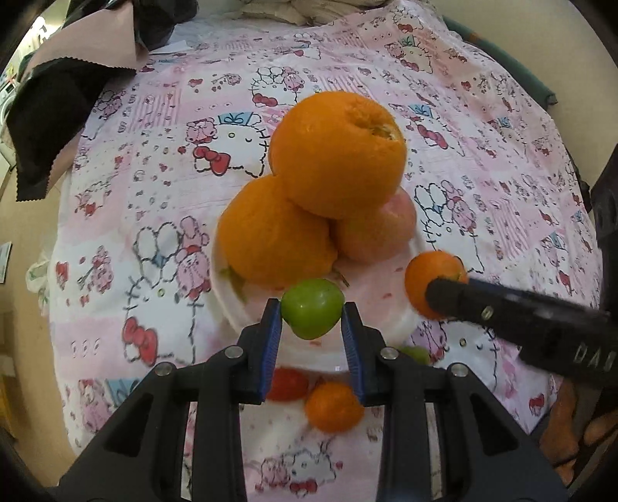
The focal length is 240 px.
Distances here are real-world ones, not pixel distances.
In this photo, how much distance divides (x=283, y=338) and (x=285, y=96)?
0.35 m

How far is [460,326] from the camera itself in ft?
0.67

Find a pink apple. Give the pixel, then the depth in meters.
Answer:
[379,232], 0.173 meters

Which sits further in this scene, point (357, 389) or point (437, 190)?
point (437, 190)

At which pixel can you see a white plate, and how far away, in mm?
(228,305), 167 mm

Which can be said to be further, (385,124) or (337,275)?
(337,275)

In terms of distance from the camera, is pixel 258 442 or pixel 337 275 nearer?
pixel 258 442

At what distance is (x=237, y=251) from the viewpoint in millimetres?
154

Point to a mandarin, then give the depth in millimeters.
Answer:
[429, 272], 125 millimeters

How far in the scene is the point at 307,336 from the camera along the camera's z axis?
115 millimetres

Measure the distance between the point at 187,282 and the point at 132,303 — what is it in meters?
0.06

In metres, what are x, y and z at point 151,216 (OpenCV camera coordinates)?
(-0.164, -0.032, 0.204)

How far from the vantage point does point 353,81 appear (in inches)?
14.51

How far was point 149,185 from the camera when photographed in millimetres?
218

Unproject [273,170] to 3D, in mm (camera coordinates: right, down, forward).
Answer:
(-23, -47, 140)

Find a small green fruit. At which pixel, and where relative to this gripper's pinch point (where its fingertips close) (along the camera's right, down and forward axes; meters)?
[312,307], offset (0.001, -0.006, -0.019)

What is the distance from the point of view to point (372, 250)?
18.4cm

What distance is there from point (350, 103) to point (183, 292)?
7.35 inches

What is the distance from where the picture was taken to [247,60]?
36.5 centimetres

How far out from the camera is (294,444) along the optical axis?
0.14m

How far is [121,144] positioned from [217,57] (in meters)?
0.31

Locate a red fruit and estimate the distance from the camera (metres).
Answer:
(288, 384), 0.151 metres
